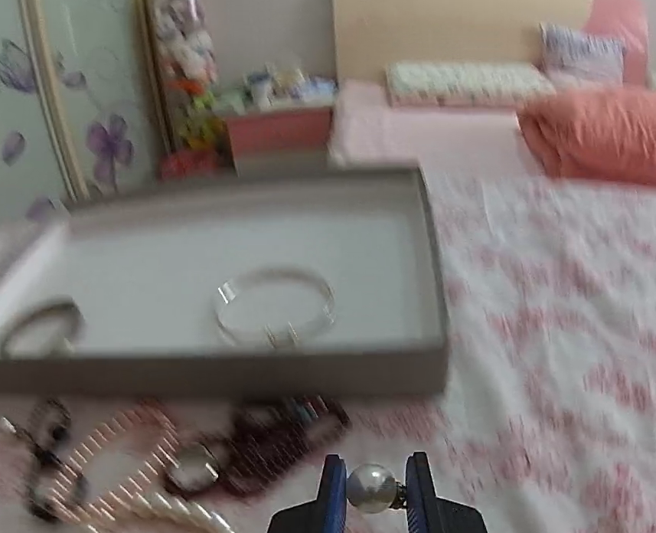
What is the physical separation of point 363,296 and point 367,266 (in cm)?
3.2

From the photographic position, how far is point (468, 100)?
1.638m

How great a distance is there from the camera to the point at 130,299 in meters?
0.297

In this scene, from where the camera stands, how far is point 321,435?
19.3cm

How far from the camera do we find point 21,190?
125.1 cm

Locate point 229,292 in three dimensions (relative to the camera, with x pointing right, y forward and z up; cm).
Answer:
(-6.1, 29.0, -1.5)

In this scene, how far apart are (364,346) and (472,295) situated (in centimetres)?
10.5

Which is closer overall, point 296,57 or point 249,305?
point 249,305

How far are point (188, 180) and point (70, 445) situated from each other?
24.3 centimetres

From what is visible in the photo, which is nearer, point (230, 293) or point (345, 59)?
point (230, 293)

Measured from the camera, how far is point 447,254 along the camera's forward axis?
30.5cm

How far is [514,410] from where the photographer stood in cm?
19.1

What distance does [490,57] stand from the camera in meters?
1.920

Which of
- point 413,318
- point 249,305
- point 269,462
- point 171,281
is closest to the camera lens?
point 269,462

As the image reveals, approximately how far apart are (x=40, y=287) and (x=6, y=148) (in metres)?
1.196

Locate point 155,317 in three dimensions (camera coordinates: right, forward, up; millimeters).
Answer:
(-107, 277, -28)

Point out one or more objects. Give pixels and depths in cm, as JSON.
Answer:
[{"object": "tray", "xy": [194, 380], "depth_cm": 20.6}, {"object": "salmon pillow", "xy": [654, 141], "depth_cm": 90.7}]

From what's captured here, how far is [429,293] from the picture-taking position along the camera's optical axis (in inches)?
10.16
